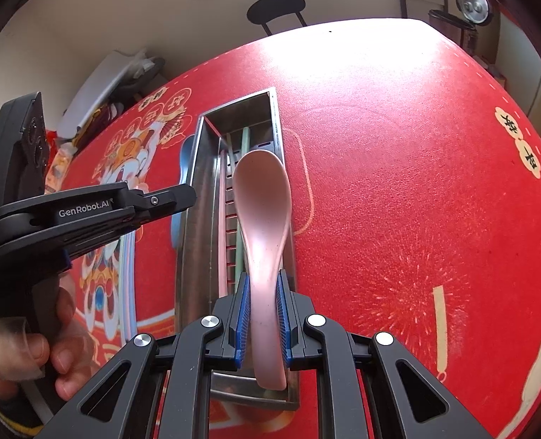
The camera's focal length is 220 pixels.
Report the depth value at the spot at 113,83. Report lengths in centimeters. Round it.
about 66 centimeters
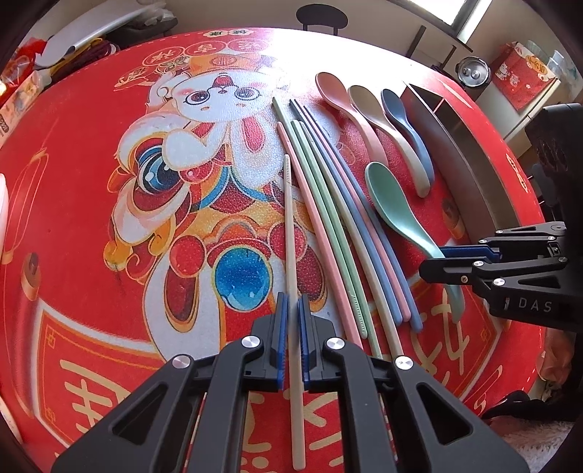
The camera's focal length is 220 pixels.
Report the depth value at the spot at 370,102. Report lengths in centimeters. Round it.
about 21 centimeters
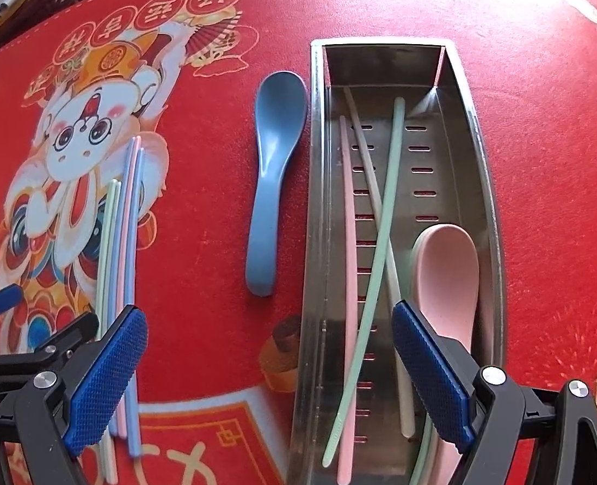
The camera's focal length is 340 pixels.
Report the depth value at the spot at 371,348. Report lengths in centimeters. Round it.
about 17 centimeters
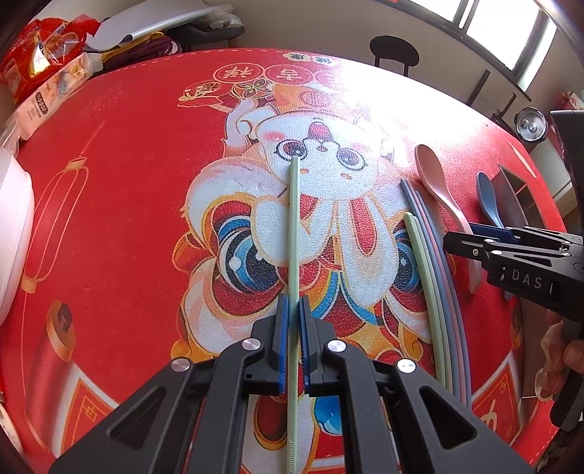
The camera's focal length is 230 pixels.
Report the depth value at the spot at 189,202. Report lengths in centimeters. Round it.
about 15 centimeters
